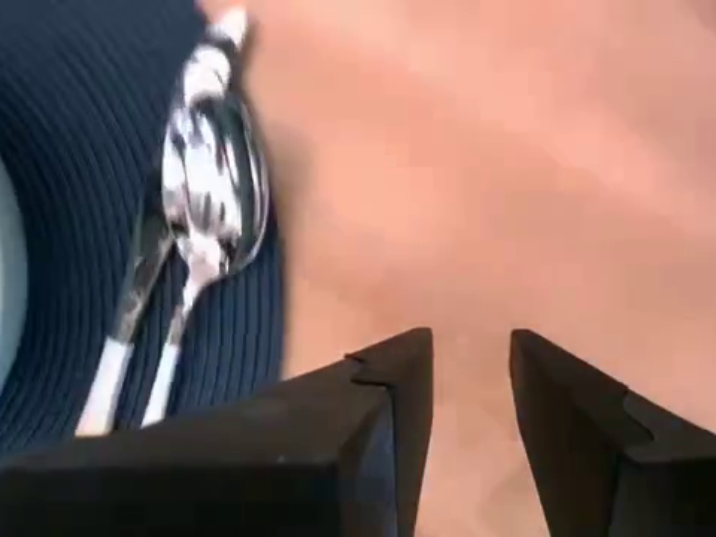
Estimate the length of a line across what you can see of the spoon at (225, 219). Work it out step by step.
Actual size ≈ 3.7 cm
Edge pixels: (165, 215), (265, 223)
Apparent size = √((265 − 165)² + (223 − 215)²) = 100 px
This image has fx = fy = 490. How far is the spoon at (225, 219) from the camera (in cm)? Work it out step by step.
Distance = focal length × actual size / apparent size = 490 × 3.7 / 100 = 18.1 cm
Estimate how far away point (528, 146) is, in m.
0.176
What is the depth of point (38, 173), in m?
0.193
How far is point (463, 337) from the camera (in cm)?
18.1
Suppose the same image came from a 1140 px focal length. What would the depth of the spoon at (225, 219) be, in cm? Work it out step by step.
Distance = focal length × actual size / apparent size = 1140 × 3.7 / 100 = 42.2 cm
